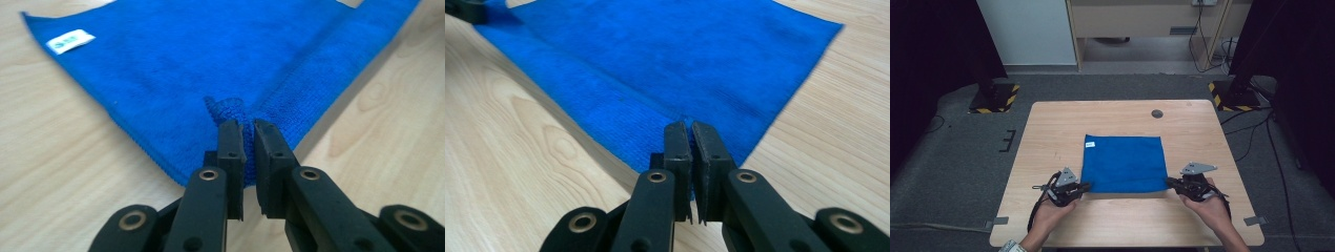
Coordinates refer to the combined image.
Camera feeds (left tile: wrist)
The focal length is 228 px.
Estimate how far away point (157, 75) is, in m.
0.190
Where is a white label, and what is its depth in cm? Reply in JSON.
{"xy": [69, 42], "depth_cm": 20.5}
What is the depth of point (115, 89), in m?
0.179
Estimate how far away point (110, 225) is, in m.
0.056
